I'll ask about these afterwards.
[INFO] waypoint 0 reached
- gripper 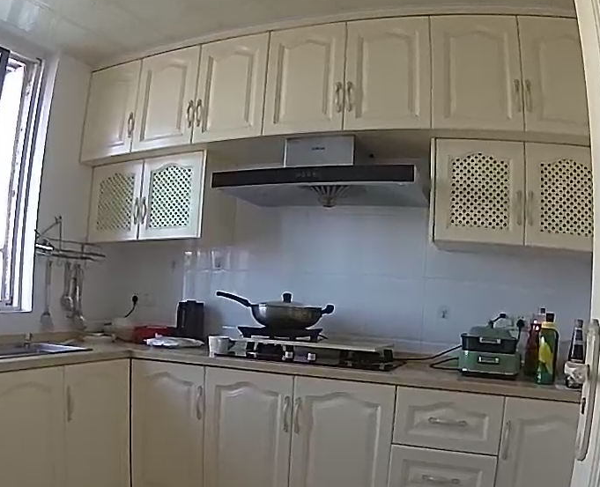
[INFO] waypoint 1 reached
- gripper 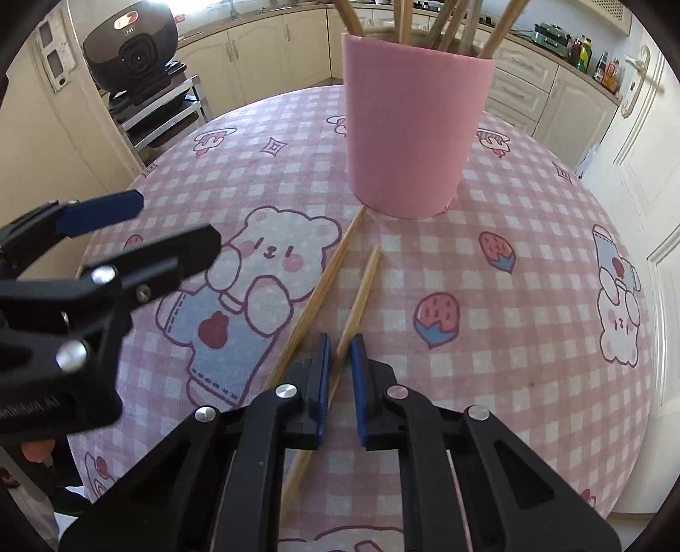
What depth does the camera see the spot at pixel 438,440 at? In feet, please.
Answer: 0.2
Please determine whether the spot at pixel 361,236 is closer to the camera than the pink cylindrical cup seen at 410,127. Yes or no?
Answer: no
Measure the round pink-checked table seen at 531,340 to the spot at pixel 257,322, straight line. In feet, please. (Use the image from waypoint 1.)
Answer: 0.5
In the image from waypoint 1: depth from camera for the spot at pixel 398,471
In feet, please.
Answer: 0.3
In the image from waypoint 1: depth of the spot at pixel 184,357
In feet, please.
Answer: 0.4
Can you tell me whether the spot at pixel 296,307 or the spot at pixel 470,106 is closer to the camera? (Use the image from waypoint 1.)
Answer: spot at pixel 470,106
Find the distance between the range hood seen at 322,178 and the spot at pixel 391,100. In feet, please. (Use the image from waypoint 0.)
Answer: 1.4
